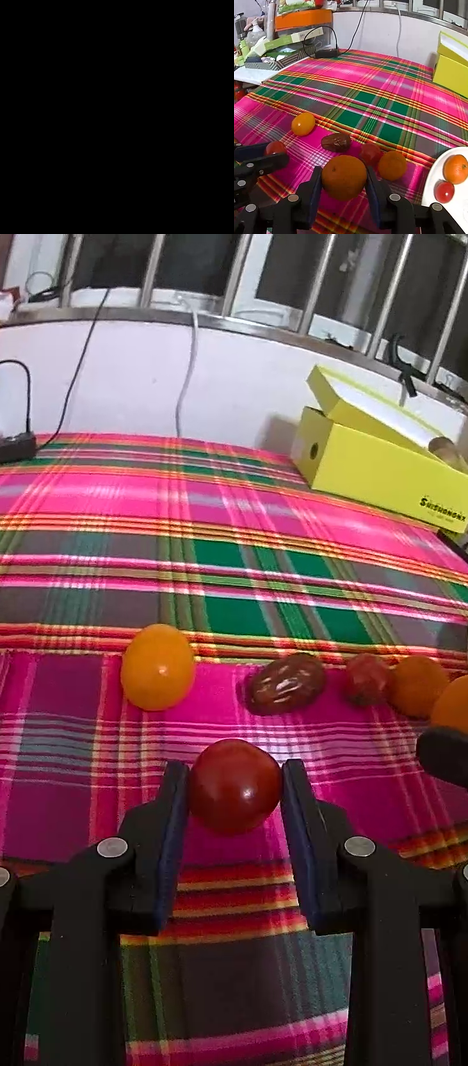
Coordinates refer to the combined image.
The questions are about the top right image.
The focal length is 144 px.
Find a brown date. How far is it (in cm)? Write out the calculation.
Location: (336, 142)
Endpoints: (320, 143), (351, 143)
Size in pixels = 351 − 320 = 31 px
Actual size ≈ 4.1 cm
Distance = focal length × actual size ÷ size in pixels = 144 × 4.1 ÷ 31 = 19.0 cm
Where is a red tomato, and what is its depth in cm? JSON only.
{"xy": [444, 191], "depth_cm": 12.6}
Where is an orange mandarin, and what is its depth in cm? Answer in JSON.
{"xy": [344, 177], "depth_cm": 9.7}
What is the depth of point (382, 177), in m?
0.170
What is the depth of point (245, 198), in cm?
8.0
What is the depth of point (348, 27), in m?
0.599
